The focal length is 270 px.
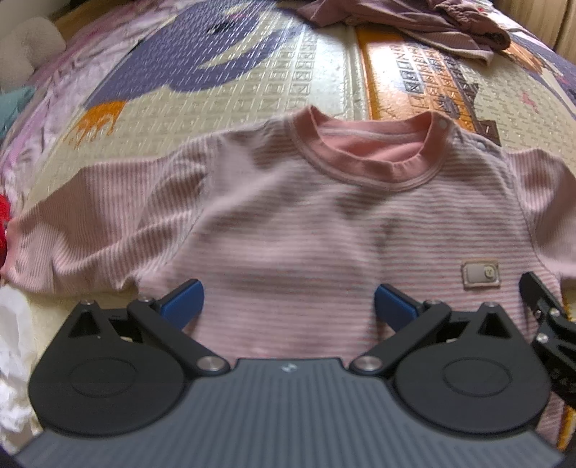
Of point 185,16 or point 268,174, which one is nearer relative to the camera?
point 268,174

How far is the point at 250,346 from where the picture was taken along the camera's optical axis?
0.434ft

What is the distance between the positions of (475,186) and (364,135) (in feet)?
0.314

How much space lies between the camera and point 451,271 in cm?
14.4

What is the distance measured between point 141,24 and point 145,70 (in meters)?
0.452

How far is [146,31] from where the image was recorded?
43.6cm

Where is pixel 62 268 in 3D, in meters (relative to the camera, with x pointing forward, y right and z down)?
(0.150, -0.176, 0.035)

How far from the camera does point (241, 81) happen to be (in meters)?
0.251

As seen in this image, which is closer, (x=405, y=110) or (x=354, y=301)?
(x=354, y=301)

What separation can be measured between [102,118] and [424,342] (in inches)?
14.74

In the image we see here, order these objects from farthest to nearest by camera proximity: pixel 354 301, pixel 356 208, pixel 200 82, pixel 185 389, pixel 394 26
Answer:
1. pixel 394 26
2. pixel 200 82
3. pixel 356 208
4. pixel 354 301
5. pixel 185 389

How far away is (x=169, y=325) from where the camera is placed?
76 millimetres

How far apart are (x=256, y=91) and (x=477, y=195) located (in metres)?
0.218

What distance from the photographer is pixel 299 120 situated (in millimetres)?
188

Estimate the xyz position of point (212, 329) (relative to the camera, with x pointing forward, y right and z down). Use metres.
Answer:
(0.138, -0.043, 0.060)

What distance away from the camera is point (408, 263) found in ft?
0.492

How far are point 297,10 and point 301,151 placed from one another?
0.370 m

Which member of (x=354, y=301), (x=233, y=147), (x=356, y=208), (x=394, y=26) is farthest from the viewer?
(x=394, y=26)

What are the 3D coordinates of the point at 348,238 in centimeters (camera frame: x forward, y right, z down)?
(15.8, 3.5, 0.9)

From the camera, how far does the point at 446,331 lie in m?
0.081

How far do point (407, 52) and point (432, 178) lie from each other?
226 mm

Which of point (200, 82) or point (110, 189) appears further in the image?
point (200, 82)

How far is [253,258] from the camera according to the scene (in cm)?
15.4
